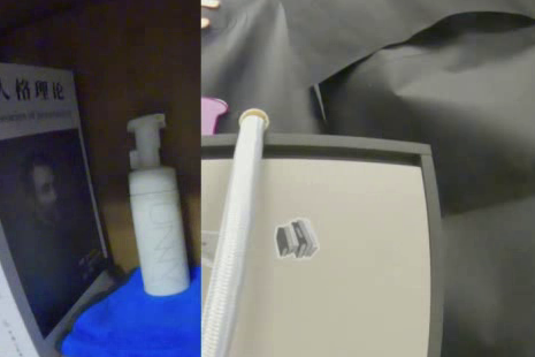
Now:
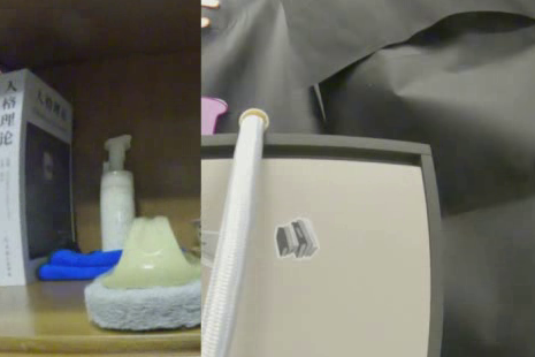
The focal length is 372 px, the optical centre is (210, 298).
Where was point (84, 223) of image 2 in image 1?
[114, 228]
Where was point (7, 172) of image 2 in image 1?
out of view
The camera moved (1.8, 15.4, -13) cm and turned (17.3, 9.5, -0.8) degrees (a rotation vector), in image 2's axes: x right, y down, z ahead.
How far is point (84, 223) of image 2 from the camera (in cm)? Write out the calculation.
Same point in image 1: (114, 228)
Lens distortion: too large to triangulate
Depth by eye ~ 48.8 cm
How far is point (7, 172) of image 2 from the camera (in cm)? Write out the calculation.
Same point in image 1: out of view, so can't triangulate
Depth by eye ~ 31.6 cm
